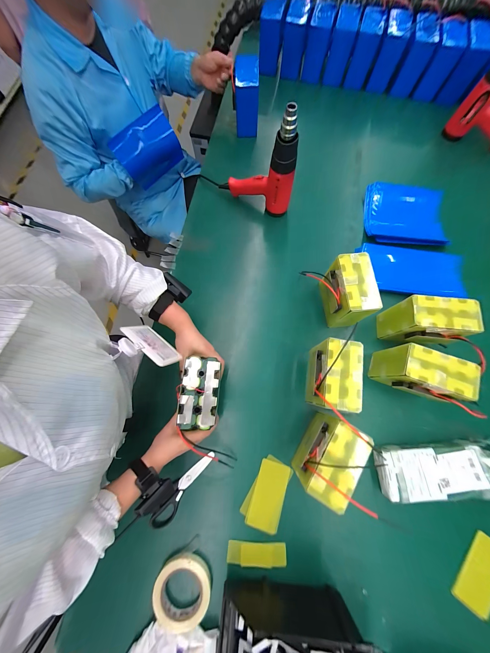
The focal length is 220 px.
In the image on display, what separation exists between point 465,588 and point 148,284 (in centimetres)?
89.6

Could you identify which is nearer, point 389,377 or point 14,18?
point 389,377

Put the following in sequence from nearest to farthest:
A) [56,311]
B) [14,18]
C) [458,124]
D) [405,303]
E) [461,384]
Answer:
[56,311] → [461,384] → [405,303] → [14,18] → [458,124]

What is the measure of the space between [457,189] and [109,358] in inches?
52.24

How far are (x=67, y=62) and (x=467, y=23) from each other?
1.265 m

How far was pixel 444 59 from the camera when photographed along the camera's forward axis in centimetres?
77.3

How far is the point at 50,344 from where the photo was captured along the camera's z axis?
0.754ft

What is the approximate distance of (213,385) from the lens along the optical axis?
44.3cm

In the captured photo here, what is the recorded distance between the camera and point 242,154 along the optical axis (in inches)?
36.19

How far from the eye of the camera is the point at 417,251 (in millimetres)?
645

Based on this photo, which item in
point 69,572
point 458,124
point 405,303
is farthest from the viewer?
point 458,124

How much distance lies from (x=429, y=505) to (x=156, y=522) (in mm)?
626

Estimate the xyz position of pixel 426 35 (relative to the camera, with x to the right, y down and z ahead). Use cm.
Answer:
(60.5, -96.9, 73.6)

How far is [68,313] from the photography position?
0.248 meters

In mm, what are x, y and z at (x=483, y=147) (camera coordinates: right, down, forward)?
(853, -640, 789)

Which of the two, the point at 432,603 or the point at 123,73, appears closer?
the point at 432,603

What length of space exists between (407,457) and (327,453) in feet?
0.764

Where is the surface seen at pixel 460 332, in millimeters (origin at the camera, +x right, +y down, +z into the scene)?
(462, 12, 474)

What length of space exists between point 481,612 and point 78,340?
88.3 centimetres

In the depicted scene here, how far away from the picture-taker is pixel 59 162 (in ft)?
2.254

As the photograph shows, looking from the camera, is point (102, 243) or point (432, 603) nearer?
point (102, 243)

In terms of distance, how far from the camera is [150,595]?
0.474 m

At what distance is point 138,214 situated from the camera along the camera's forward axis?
0.980m
